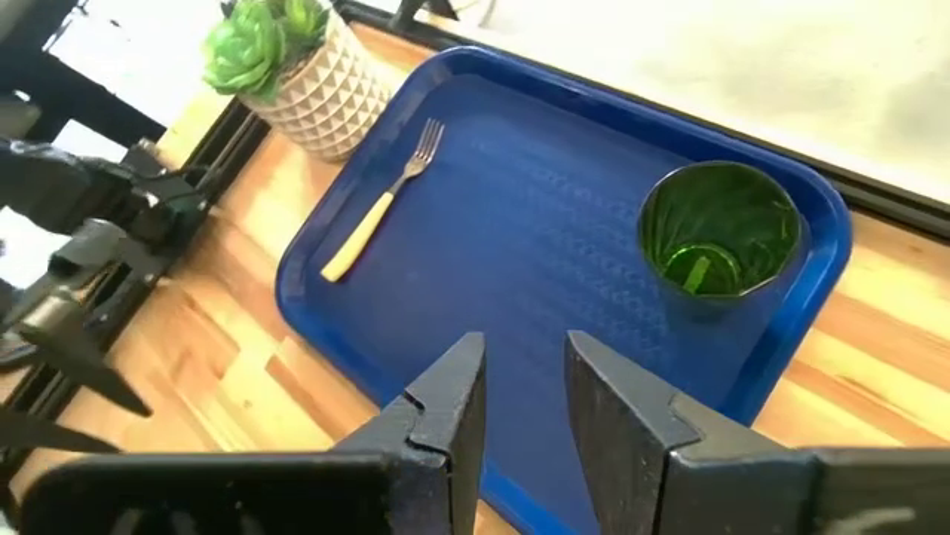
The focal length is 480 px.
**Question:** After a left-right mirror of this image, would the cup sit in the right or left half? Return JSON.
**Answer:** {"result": "left"}

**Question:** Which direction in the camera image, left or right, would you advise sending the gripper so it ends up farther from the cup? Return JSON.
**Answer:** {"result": "left"}

